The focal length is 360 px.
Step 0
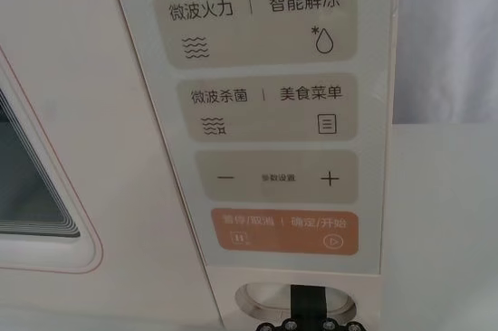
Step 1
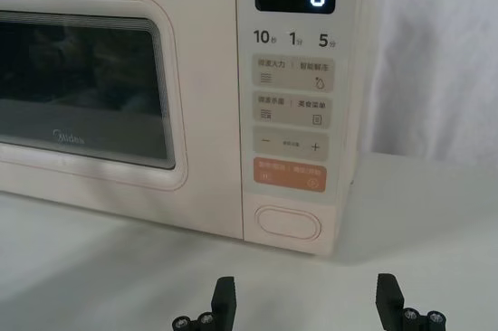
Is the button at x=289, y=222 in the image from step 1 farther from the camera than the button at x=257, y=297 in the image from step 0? Yes.
